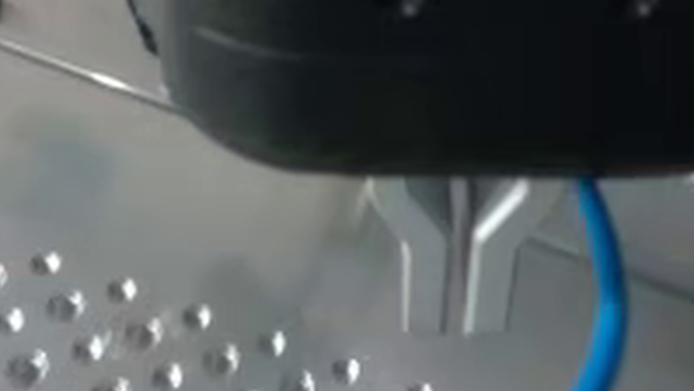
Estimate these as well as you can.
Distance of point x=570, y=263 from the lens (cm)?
31.0 centimetres.
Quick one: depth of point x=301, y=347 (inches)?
10.6 inches.
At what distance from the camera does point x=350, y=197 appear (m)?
0.309 metres.
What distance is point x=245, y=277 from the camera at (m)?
0.280 metres.
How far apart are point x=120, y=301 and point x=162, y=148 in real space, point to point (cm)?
5.6 centimetres.
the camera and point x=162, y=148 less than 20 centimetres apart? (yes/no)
No.
